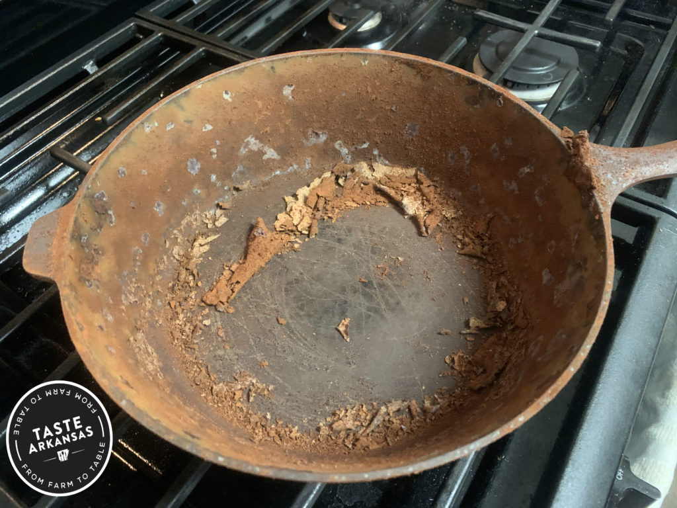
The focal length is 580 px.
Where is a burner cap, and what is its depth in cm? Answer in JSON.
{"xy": [530, 59], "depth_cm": 43.7}
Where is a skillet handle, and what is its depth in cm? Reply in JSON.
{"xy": [45, 245], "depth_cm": 28.6}
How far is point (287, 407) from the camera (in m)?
0.328
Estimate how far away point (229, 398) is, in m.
0.329
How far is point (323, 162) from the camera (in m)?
0.427
